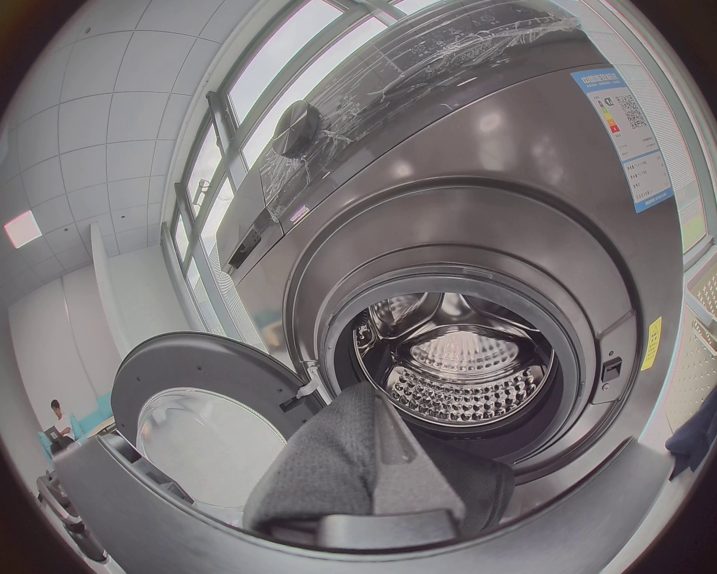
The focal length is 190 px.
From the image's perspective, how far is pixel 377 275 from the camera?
185 mm

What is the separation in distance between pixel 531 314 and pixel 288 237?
249 millimetres

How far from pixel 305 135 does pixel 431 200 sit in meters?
0.129

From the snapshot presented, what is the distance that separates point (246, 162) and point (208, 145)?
70.6cm

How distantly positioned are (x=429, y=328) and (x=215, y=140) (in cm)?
223.9

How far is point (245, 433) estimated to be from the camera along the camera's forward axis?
8.98 inches

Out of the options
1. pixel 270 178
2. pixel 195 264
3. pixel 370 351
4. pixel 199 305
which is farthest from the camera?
pixel 199 305

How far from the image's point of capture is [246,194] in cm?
23.2

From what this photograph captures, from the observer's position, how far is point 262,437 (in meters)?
0.237

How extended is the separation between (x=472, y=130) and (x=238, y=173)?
174.0cm

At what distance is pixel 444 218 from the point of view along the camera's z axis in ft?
0.451

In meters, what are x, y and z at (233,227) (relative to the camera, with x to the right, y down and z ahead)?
(-0.198, -0.095, 0.267)

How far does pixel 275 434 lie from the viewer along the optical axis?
0.247m

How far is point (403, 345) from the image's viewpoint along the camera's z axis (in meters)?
0.551

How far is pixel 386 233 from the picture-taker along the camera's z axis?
16.7cm

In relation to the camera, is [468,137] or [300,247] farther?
[300,247]

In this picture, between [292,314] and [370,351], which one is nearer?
[292,314]

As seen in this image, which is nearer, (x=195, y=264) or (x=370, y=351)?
(x=370, y=351)

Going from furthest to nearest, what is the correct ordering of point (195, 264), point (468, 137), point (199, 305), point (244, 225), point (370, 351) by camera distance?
point (199, 305) > point (195, 264) > point (370, 351) > point (244, 225) > point (468, 137)

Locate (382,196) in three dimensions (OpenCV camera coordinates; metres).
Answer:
(0.020, -0.075, 0.150)

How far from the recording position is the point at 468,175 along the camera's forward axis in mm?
114

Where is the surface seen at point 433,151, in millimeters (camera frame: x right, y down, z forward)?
(54, -98, 117)

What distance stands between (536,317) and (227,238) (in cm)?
41.7
